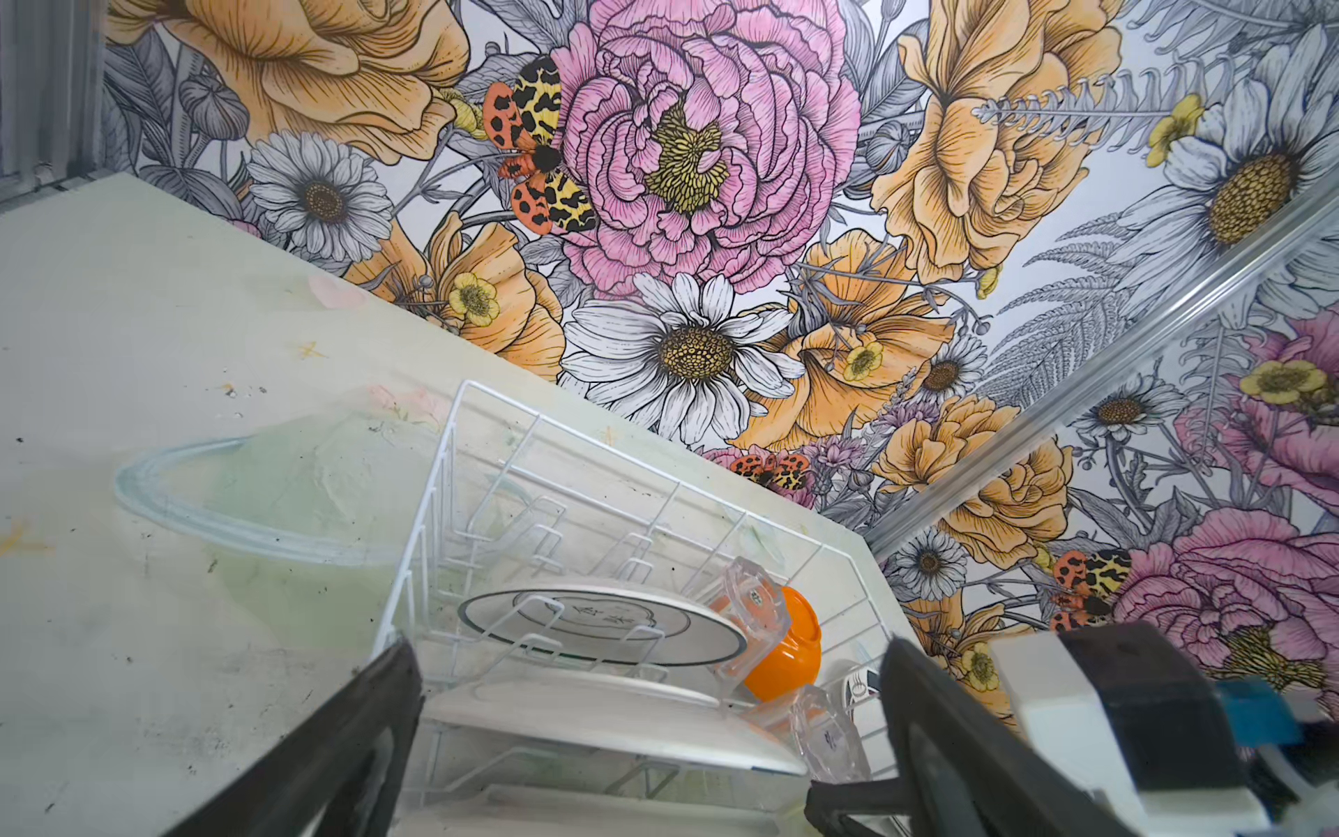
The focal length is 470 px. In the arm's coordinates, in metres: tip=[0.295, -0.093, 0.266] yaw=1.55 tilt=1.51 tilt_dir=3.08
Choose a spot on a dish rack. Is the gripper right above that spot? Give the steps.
Dish rack: at (537, 501)
Where the gripper would land: below the picture
Gap right in the picture ≈ 0.039 m
Gap up in the picture ≈ 0.295 m
Picture right, in the arm's axes = (cos(yaw), sin(yaw)) = (cos(1.55), sin(1.55)) = (0.021, 1.000)
Picture up, in the arm's axes = (-sin(yaw), cos(yaw)) = (-1.000, 0.021)
Move = gap right · picture right + gap up · picture up = 0.039 · (0.021, 1.000) + 0.295 · (-1.000, 0.021) = (-0.294, 0.045) m
Goal = tip + move = (0.295, -0.093) + (-0.294, 0.045) = (0.001, -0.048) m
Length of the move = √((-0.294)² + 0.045²) = 0.297 m
Lined up (within 0.02 m)? 0.297 ≥ 0.02, so no
